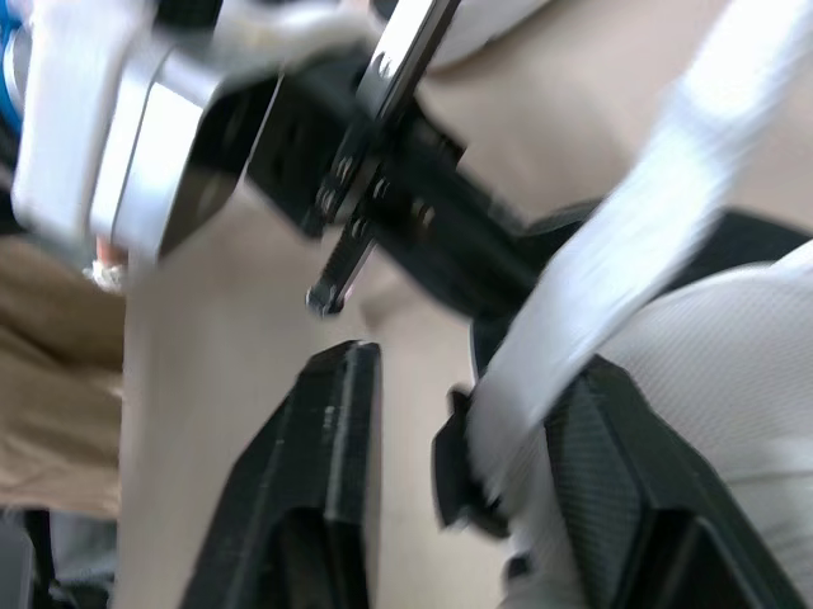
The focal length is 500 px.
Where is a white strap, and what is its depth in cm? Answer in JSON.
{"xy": [648, 229], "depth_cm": 7.2}
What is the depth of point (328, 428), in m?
0.065
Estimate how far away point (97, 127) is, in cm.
8.1
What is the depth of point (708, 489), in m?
0.061
